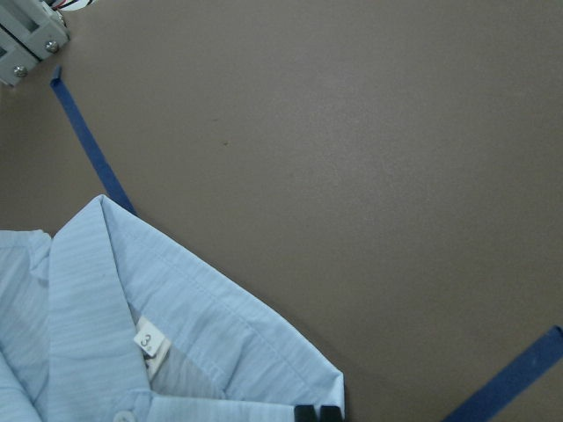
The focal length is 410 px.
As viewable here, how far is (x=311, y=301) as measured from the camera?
19.6cm

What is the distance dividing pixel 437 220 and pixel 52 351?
0.686ft

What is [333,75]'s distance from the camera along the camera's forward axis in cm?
24.8

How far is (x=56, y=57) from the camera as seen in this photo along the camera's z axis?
33.8 cm

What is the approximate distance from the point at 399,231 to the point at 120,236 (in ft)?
0.512

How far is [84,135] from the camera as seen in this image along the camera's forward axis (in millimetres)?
294

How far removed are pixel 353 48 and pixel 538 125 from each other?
114 mm

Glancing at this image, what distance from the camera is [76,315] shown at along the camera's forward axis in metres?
0.221

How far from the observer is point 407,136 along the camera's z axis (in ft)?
0.710

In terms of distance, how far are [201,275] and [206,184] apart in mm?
59

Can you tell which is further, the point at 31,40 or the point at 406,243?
the point at 31,40

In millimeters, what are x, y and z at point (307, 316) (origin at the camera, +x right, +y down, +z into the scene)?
(12, 51, 194)

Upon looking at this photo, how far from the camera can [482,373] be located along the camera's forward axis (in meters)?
0.161

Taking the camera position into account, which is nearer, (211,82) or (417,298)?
(417,298)

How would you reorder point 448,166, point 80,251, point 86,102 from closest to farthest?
point 448,166
point 80,251
point 86,102

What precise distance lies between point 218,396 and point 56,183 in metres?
0.192

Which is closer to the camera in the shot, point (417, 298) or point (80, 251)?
point (417, 298)

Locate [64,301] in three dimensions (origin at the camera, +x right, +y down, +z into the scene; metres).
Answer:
(-0.121, 0.051, 0.226)

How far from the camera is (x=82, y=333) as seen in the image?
215 millimetres

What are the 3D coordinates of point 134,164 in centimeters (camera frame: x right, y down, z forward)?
(-9.8, -3.0, 26.8)

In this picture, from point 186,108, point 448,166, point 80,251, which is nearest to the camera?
point 448,166

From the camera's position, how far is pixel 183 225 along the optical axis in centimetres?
23.7

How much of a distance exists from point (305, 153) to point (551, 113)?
0.123 meters
